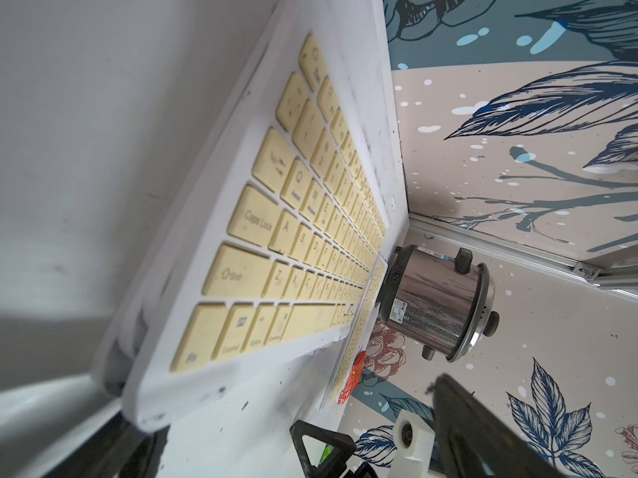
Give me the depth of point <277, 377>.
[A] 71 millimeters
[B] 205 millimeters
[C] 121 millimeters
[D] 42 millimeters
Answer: [B]
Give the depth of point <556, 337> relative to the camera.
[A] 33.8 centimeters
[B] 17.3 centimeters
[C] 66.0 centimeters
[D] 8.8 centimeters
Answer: [C]
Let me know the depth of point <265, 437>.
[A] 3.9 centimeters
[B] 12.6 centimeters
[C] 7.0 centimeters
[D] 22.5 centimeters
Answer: [D]
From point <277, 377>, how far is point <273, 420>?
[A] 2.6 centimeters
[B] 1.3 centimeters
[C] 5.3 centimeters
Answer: [C]
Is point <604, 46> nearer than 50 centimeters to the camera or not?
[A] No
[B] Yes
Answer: [B]
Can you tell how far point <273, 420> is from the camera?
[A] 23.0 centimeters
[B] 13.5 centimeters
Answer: [A]
